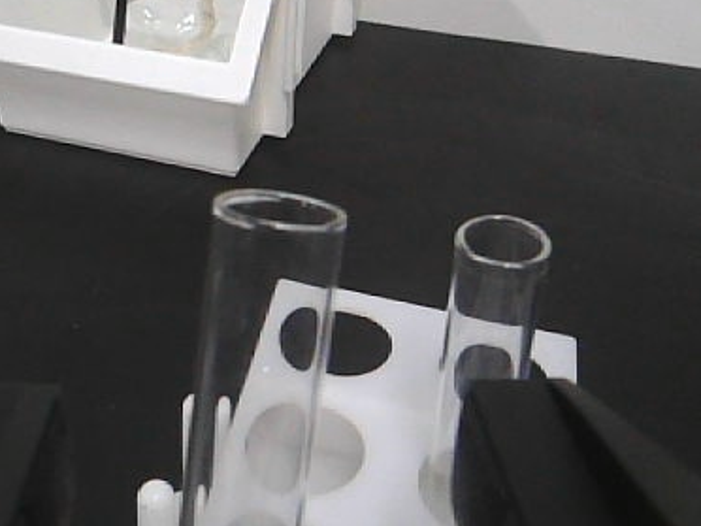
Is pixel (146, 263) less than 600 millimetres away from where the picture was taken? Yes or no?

yes

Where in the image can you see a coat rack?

not in frame

